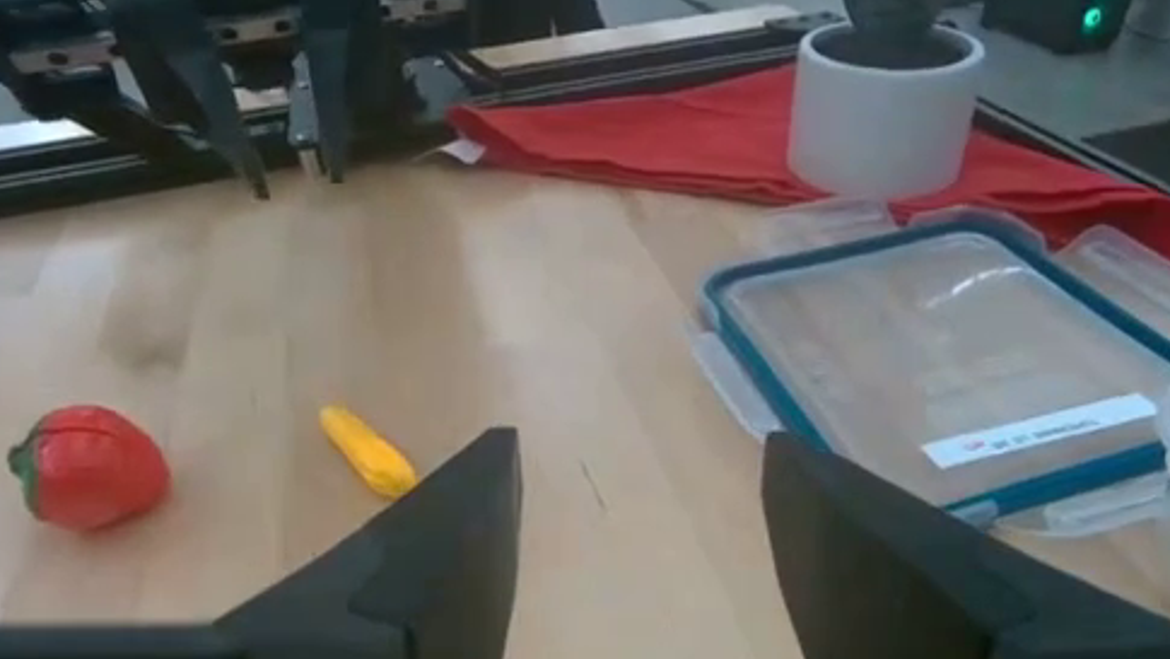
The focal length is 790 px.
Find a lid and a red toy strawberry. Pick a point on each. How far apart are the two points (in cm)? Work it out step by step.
Lid: pixel (934, 356), depth ≈ 33.1 cm
Red toy strawberry: pixel (88, 464), depth ≈ 27.7 cm
Offset in the image plane ≈ 32.7 cm
Depth offset = 33.1 - 27.7 = 5.4 cm
Total distance = √(offset in the image plane² + depth offset²) = √(32.7² + 5.4²) = 33.1 cm
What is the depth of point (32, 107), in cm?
29.9
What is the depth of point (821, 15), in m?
0.653
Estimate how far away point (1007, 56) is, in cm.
289.9
